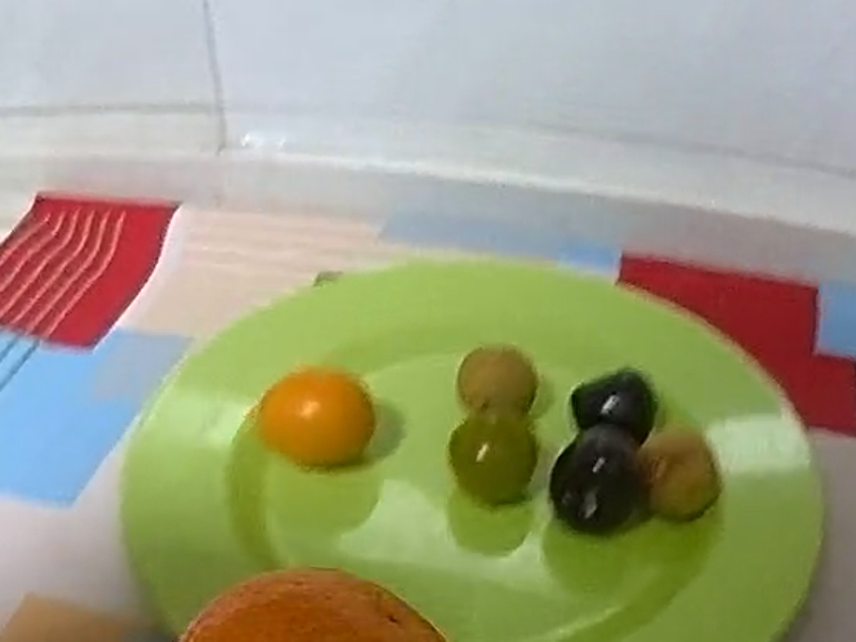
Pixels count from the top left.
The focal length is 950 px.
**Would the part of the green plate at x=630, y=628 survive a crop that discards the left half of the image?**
yes

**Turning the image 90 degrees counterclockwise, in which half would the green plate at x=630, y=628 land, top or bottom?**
top

